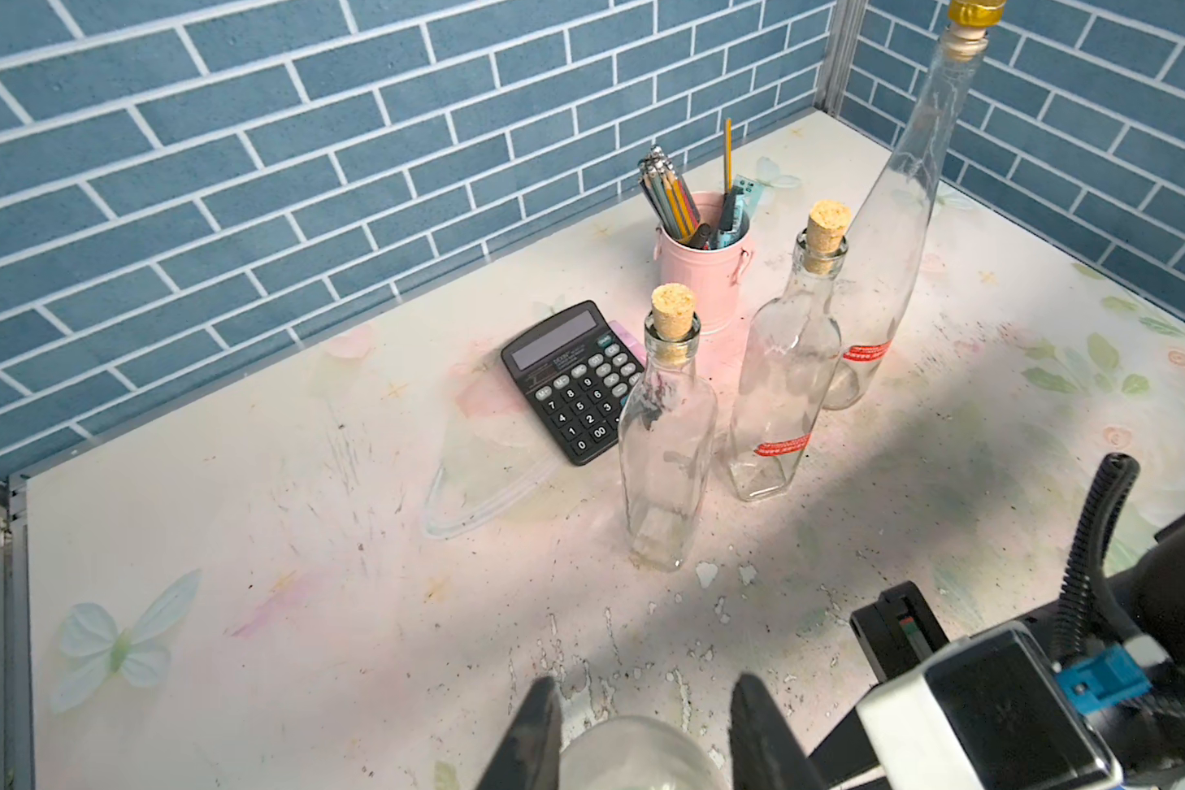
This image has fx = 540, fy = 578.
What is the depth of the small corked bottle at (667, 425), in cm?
34.3
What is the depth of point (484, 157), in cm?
64.2
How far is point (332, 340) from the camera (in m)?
0.630
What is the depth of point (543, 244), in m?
0.722
